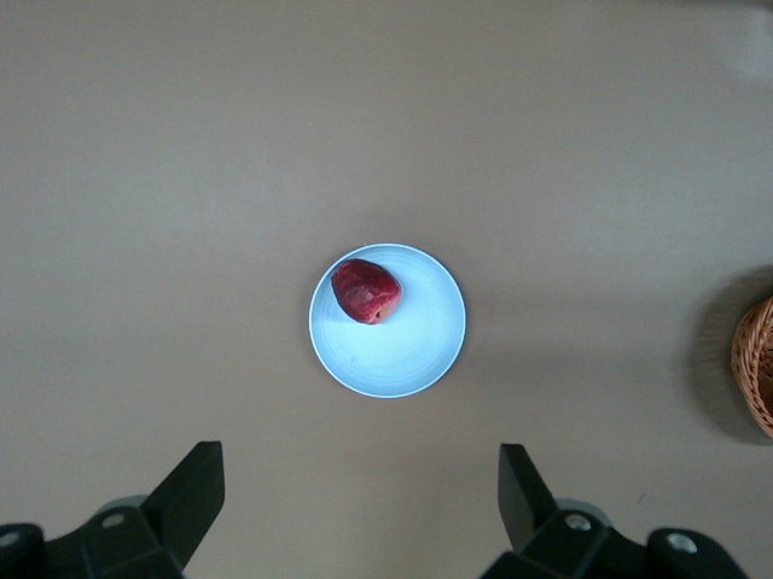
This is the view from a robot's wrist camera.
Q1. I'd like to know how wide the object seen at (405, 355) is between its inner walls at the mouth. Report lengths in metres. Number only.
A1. 0.187

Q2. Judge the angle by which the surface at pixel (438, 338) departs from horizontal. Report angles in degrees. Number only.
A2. 21

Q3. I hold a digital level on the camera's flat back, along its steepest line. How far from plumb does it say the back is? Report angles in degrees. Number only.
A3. 84

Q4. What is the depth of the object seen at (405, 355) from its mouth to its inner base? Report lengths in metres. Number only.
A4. 0.020

